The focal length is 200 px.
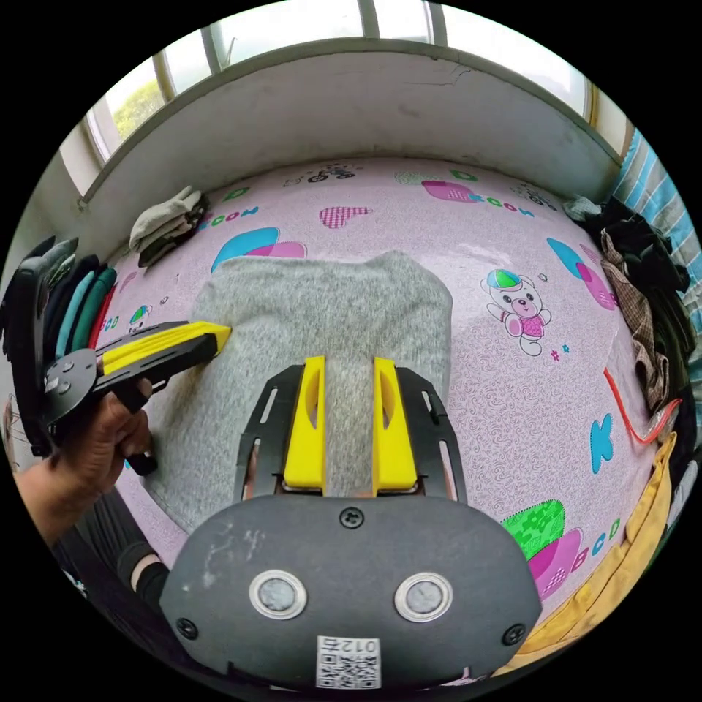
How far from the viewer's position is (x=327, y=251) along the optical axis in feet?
1.01

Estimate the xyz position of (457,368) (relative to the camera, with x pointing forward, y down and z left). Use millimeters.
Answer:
(218, 13, -121)

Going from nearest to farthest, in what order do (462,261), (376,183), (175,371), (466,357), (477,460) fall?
1. (175,371)
2. (477,460)
3. (466,357)
4. (462,261)
5. (376,183)

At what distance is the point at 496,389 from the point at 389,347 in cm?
14.1

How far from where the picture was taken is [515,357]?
215mm

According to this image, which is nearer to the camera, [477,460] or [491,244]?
[477,460]

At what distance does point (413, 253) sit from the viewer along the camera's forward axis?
294 millimetres

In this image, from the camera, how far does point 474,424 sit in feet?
0.63

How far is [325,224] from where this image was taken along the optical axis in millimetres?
343

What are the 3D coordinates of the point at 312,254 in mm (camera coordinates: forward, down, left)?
(308, -168, 66)

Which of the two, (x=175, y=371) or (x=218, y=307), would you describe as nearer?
(x=175, y=371)

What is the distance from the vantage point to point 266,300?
0.21 m

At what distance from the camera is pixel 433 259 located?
0.939ft

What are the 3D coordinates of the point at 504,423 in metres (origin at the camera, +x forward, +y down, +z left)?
(0.187, 0.075, -0.172)

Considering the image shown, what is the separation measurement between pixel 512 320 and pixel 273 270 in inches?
12.88

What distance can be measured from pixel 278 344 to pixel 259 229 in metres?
0.34

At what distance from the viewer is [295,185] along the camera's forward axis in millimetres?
449

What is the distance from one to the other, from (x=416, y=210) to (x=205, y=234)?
1.731 feet

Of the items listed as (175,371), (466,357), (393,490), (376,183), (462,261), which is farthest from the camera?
(376,183)

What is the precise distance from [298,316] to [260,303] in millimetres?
49

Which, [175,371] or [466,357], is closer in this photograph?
[175,371]

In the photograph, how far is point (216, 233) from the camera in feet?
1.29

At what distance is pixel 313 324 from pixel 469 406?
18.9 cm
